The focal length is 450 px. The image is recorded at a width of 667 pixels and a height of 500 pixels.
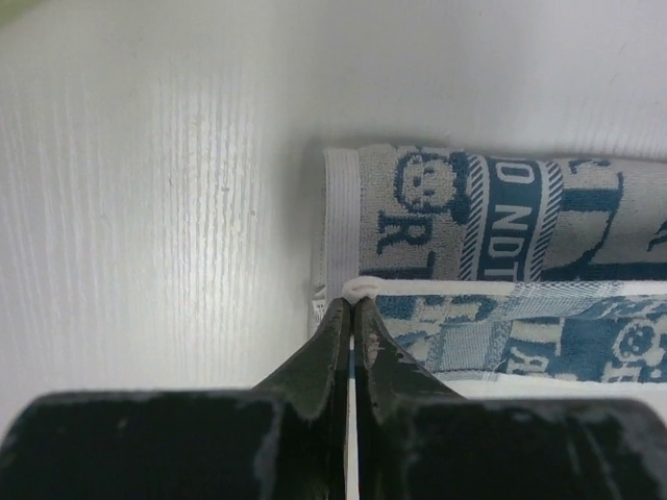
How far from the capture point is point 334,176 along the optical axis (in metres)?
0.171

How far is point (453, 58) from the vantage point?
18.5cm

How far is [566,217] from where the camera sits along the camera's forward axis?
186mm

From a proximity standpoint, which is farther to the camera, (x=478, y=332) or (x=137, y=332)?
(x=137, y=332)

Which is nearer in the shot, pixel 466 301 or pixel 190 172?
pixel 466 301

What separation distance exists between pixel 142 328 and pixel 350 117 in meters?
0.134

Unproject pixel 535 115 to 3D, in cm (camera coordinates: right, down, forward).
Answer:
(9.0, -6.0, 19.5)

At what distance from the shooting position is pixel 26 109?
0.585 feet

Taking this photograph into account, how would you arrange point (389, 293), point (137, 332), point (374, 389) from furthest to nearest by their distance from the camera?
1. point (137, 332)
2. point (389, 293)
3. point (374, 389)

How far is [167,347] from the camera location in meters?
0.215

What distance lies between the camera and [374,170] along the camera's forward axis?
0.569 ft

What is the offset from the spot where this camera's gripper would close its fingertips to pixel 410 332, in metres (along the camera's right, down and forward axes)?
(0.024, 0.014, 0.027)

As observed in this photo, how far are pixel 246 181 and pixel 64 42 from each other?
82 mm

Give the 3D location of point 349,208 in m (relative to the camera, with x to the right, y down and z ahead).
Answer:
(0.006, -0.016, 0.173)

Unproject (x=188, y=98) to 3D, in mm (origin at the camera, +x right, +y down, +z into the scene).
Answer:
(-57, -60, 181)

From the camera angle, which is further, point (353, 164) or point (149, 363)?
point (149, 363)

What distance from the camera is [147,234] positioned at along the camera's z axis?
0.647 ft

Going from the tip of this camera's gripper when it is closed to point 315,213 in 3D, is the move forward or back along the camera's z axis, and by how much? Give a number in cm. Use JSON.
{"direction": "forward", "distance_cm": 5.1}

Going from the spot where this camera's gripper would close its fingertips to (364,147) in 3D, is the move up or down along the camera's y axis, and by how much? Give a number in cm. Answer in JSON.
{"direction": "up", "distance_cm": 6.1}

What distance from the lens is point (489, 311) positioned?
0.564 ft

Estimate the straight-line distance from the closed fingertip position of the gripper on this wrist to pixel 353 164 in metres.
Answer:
0.057

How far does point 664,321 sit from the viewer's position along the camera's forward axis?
197mm

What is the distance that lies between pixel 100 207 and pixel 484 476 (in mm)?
197

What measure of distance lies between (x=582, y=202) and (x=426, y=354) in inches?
3.64

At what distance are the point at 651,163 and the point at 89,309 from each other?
0.263 metres

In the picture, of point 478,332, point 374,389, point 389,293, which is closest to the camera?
point 374,389

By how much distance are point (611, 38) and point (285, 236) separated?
16.7cm
